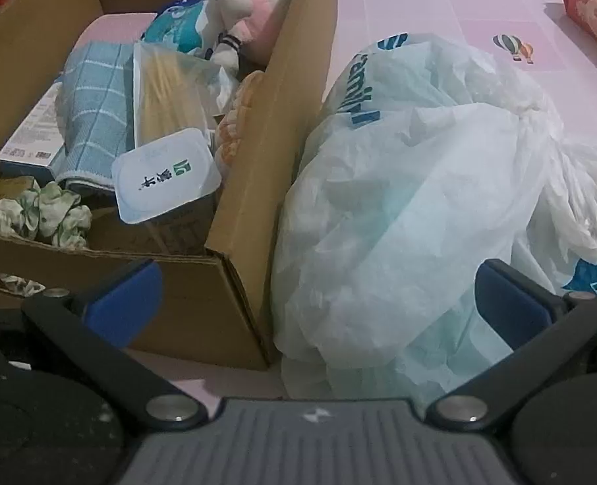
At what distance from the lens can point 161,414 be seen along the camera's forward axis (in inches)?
2.36

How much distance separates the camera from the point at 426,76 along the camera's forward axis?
0.242 metres

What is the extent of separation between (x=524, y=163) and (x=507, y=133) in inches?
0.65

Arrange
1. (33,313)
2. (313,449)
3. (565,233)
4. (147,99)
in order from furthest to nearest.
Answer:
(147,99) → (565,233) → (33,313) → (313,449)

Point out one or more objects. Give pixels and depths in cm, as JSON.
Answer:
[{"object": "crumpled plastic bag", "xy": [429, 195], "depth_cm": 18.2}, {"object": "cardboard box", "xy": [238, 294], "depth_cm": 20.1}, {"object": "green floral scrunchie", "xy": [47, 211], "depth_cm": 29.4}, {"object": "pink plush toy", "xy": [254, 0], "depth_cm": 36.8}, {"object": "blue checked towel", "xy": [96, 106], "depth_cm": 35.3}]

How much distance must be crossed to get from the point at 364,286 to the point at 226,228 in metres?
0.056

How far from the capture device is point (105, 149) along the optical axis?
33.9 cm

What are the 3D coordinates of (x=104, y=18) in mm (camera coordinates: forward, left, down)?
(506, 237, -259)

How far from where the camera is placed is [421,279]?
17.7cm

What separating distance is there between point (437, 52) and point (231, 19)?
0.199 meters

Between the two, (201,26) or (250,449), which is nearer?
(250,449)

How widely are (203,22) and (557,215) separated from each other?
1.080 ft

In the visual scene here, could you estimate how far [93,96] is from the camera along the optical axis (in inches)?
14.19

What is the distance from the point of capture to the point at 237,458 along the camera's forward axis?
54mm

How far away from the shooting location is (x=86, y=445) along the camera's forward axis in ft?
0.172

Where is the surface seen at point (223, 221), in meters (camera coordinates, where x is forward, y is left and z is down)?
(0.187, 0.029, -0.008)

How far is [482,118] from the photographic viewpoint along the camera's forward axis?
0.663 feet

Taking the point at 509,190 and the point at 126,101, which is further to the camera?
the point at 126,101
